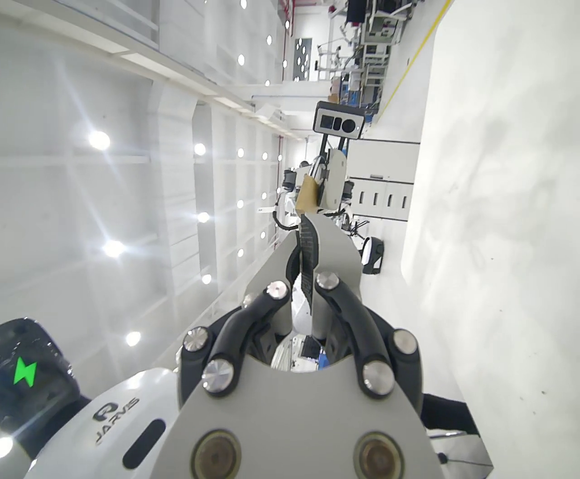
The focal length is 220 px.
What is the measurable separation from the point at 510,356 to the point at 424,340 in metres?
2.308

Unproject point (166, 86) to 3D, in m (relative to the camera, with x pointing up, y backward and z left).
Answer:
(2.068, -3.004, 1.794)

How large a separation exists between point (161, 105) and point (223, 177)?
72.12 inches

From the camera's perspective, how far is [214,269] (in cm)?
475.3

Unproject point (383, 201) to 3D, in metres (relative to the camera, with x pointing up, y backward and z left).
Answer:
(0.290, -2.160, -0.925)

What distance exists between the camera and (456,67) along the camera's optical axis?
0.360 m

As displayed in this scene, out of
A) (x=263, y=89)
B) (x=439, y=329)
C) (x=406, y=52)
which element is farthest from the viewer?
(x=263, y=89)

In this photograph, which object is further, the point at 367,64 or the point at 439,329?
the point at 367,64

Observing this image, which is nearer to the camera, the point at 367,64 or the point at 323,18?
the point at 367,64

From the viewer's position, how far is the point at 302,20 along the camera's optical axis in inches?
215.37

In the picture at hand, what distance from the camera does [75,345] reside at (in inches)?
97.37

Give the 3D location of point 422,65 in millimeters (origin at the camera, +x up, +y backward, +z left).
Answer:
(2152, -2701, -1720)

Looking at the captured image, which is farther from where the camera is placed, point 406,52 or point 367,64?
point 367,64

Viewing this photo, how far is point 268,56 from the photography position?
17.722ft

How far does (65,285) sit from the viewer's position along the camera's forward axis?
235.2 centimetres

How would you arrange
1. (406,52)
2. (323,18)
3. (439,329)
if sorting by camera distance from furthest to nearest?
(323,18)
(406,52)
(439,329)

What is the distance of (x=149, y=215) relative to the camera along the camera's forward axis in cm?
328.4

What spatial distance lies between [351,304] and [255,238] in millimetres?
6263

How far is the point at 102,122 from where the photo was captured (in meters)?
2.530

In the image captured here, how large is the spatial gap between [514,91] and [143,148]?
152.34 inches

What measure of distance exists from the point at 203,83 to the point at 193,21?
1001 millimetres

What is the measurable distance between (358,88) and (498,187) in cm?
604.3

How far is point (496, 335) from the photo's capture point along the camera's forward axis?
21.8 centimetres
